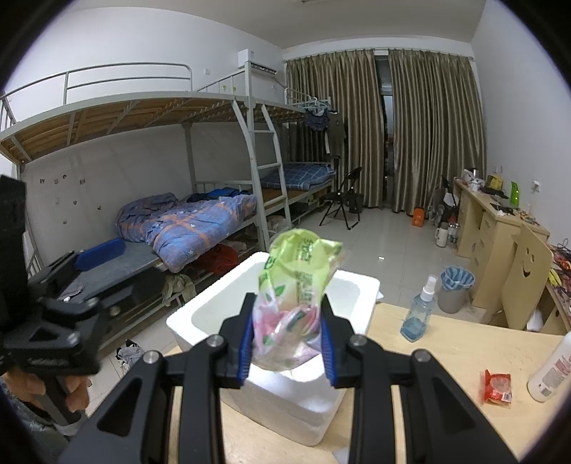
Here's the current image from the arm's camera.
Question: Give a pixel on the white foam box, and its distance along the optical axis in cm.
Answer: (285, 400), 12 cm

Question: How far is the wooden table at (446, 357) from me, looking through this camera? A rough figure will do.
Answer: 26 cm

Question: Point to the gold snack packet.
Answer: no gold snack packet in this image

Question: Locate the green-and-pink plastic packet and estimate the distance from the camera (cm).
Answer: (296, 303), 10 cm

